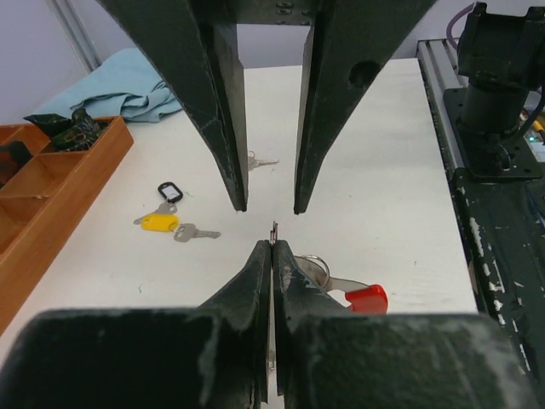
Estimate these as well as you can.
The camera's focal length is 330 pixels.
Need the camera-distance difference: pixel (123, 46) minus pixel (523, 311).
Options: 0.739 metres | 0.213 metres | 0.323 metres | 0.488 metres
0.488 metres
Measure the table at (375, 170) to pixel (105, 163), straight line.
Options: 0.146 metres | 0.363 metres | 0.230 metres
0.363 metres
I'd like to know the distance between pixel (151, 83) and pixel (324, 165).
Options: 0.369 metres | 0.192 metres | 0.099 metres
0.369 metres
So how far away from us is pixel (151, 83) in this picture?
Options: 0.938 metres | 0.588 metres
0.588 metres
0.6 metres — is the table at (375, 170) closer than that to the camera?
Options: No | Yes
Yes
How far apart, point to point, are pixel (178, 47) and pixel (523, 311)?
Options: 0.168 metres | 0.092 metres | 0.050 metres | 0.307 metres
0.307 metres
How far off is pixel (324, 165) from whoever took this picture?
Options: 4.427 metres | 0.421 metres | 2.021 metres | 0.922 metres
0.421 metres
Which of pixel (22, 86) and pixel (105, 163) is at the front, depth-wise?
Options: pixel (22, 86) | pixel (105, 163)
pixel (105, 163)
